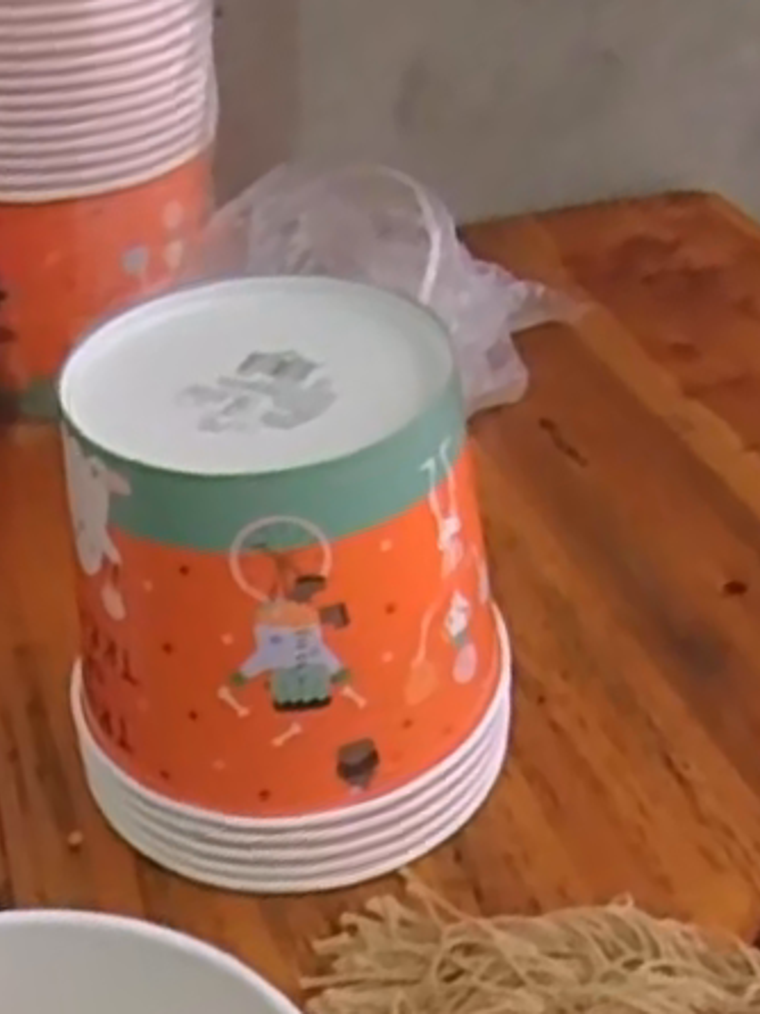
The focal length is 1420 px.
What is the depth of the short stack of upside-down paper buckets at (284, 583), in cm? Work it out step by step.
Edge pixels: (284, 275), (284, 891)
True span ~ 22.2 cm
Span in the image = 891 - 275 = 616 px
Distance from the camera = focal length * true span / span in the image = 1420 * 22.2 / 616 = 51.2 cm
